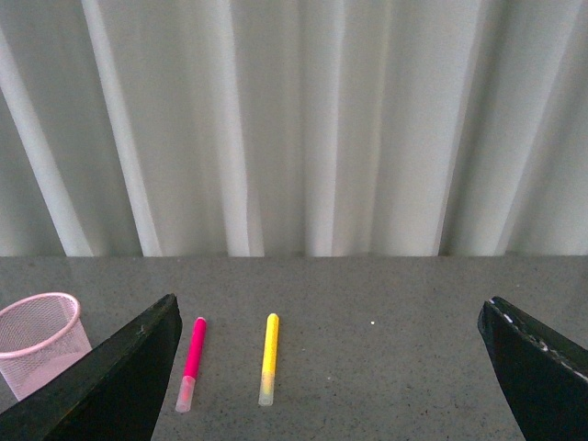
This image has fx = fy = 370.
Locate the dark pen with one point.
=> dark pen not visible
How far into the scene is the pink pen, counting from the camera, in cm? A rough figure will do. Number only.
=> 43
How far off is point (457, 139) from whoever took this picture, in cm? A rough figure will do. Number only.
=> 55
